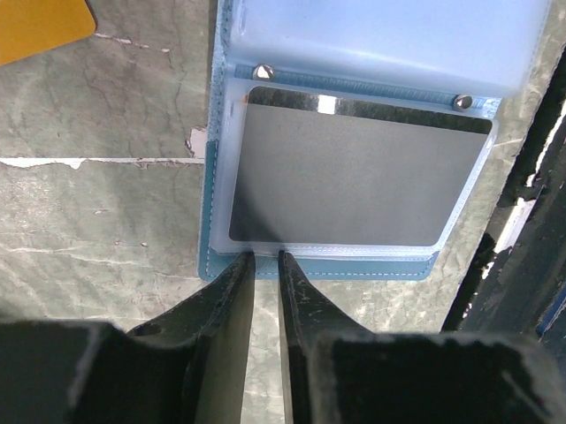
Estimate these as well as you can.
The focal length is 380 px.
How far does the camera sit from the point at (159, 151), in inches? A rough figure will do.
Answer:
5 in
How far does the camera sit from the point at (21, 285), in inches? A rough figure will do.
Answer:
5 in
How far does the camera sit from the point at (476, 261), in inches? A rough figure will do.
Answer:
8 in
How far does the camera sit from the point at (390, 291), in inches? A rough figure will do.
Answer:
7 in
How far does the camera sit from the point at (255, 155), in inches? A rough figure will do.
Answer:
5 in
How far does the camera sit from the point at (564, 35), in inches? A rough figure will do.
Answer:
5 in
